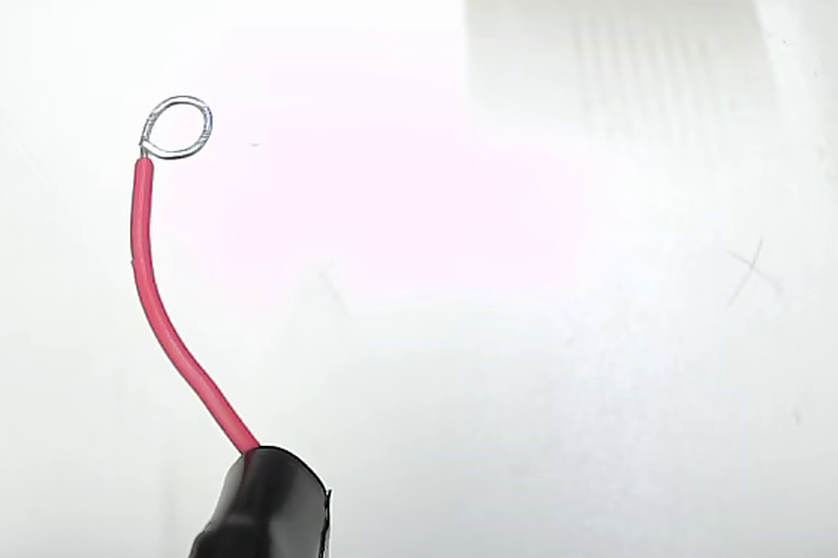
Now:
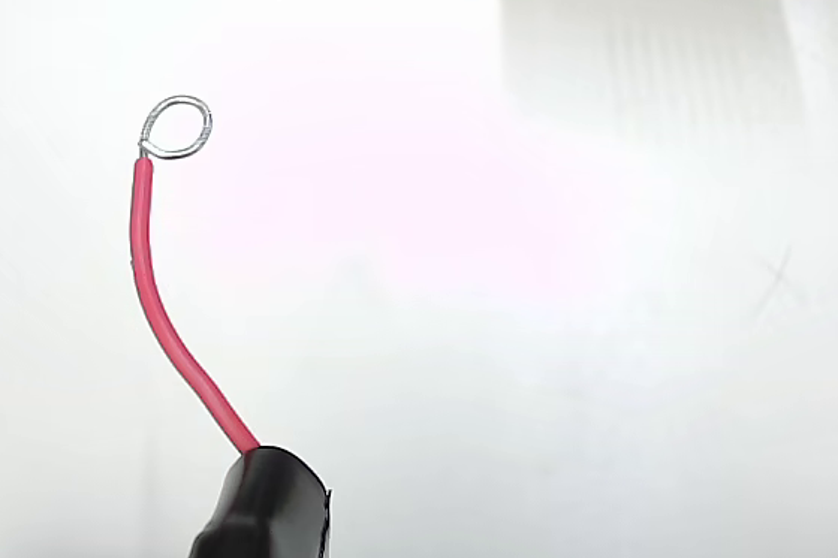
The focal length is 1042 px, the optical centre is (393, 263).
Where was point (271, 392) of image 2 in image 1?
[243, 405]
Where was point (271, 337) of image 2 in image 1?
[242, 350]
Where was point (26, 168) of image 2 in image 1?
[0, 191]
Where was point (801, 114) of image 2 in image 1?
[773, 102]
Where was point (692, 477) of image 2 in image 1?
[667, 475]
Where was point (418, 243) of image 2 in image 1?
[385, 250]
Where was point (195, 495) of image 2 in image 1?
[171, 509]
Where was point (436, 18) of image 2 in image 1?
[400, 23]
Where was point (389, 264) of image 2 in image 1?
[357, 272]
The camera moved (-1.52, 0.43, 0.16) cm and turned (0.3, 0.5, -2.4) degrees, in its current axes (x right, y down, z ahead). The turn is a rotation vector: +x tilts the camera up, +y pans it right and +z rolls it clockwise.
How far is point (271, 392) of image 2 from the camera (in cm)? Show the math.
In image 1: (243, 405)
Lens distortion: small
Corrected for the turn = (243, 405) rotated by (-0.3, -0.5, 2.4) degrees = (228, 404)
Disparity in x = 228 - 271 = -43 px
Pixels from centre = 228 - 393 = -165 px
Depth = (focal length * move right - pixels from centre * move ahead) / disparity = (1042 * (-1.52) - (-165) * 0.16) / (-43) = (-1583.84 - (-26.4)) / (-43) = -1557.44 / (-43) = 36.2 cm
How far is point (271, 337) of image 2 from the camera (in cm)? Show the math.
In image 1: (242, 350)
Lens distortion: small
Corrected for the turn = (242, 350) rotated by (-0.3, -0.5, 2.4) degrees = (229, 349)
Disparity in x = 229 - 271 = -42 px
Pixels from centre = 229 - 393 = -164 px
Depth = (focal length * move right - pixels from centre * move ahead) / disparity = (1042 * (-1.52) - (-164) * 0.16) / (-42) = (-1583.84 - (-26.24)) / (-42) = -1557.6 / (-42) = 37.1 cm
